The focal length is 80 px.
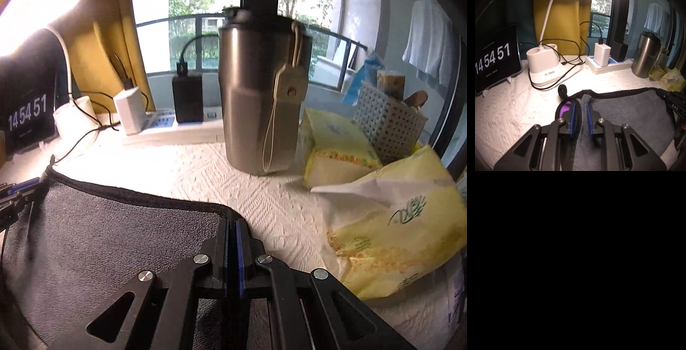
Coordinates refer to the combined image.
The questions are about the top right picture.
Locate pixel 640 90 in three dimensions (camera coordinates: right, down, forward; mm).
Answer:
(178, 15, 186)

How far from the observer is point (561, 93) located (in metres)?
0.147

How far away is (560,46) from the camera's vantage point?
22.8cm

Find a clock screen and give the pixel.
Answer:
[494,57]

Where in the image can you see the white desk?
(508, 111)

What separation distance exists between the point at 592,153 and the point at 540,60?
223mm

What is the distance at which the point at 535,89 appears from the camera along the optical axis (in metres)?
0.175

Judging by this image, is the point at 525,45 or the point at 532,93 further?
the point at 525,45

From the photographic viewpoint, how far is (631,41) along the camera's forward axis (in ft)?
5.279

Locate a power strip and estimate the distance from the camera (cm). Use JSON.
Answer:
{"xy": [608, 66], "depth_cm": 23.0}

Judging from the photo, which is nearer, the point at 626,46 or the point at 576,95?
the point at 576,95

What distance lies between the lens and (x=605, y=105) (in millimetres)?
147

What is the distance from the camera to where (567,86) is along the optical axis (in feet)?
0.623

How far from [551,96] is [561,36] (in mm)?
169

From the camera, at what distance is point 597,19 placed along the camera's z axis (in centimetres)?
136.9

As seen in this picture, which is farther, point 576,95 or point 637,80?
point 637,80

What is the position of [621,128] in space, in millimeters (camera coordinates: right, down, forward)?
(43, 44, 67)

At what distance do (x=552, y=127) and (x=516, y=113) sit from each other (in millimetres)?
123

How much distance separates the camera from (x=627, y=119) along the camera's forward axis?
0.400ft

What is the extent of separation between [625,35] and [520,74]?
7.369 ft
